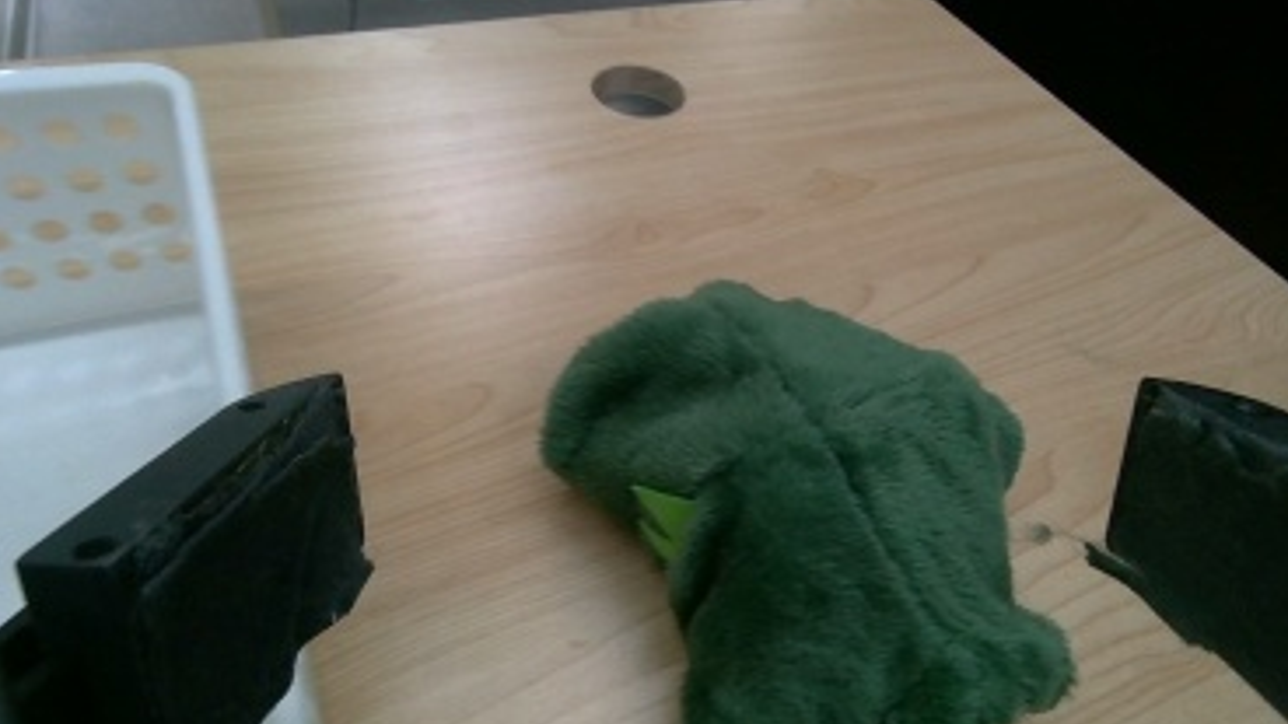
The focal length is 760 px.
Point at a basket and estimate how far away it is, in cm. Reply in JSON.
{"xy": [71, 194], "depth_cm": 22.7}
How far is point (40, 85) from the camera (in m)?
0.208
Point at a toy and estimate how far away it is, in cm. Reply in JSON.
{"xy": [806, 529], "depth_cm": 17.1}
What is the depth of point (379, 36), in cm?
39.5
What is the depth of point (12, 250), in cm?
23.1
